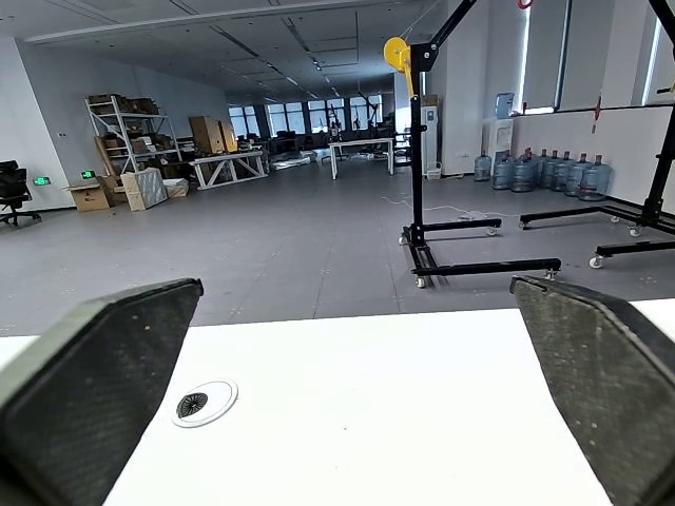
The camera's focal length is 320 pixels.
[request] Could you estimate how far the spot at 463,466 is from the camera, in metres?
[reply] Depth: 0.230 metres.
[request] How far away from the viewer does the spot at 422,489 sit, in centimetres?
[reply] About 21.8 centimetres.
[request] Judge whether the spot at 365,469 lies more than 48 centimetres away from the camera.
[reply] No
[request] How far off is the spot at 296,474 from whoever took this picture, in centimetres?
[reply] About 23.5 centimetres from the camera.
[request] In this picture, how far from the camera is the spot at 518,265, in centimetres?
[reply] Close to 204.7 centimetres.
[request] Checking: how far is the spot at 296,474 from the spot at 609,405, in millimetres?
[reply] Roughly 232 millimetres.
